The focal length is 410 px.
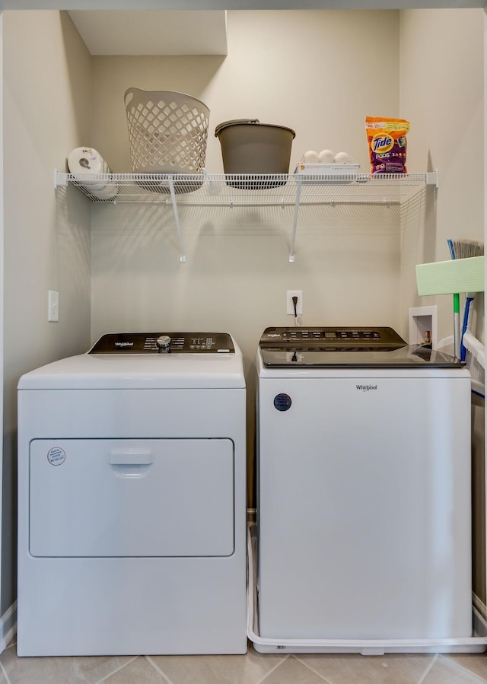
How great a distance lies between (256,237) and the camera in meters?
2.04

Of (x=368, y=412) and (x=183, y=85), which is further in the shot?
(x=183, y=85)

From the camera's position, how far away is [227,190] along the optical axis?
1954mm

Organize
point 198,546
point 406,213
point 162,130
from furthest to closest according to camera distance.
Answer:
point 406,213
point 162,130
point 198,546

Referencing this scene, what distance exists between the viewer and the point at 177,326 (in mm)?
2047

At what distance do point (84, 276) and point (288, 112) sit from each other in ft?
4.18

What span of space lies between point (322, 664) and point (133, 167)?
187 centimetres

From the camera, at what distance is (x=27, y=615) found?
4.00ft

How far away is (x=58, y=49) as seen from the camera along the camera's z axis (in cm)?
166

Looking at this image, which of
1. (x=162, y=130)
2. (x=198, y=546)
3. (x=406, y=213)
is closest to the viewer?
(x=198, y=546)

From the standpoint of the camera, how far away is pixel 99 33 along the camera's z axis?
1854 millimetres

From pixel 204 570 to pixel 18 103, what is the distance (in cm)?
160

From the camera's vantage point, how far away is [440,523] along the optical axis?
3.99ft

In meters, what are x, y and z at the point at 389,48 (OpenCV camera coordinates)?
(0.71, -1.44, 2.02)

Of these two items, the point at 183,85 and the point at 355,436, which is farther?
the point at 183,85

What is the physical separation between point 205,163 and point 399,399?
53.0 inches

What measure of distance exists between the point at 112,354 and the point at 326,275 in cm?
109

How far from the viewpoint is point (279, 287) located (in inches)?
80.5

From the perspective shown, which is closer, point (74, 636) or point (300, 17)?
point (74, 636)

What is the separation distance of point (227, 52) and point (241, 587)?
227 centimetres

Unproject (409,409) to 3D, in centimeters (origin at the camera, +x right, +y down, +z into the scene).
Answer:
(49, 20, 123)

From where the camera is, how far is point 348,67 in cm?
203

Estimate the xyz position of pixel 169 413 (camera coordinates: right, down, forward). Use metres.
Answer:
(-0.22, 0.21, 1.22)
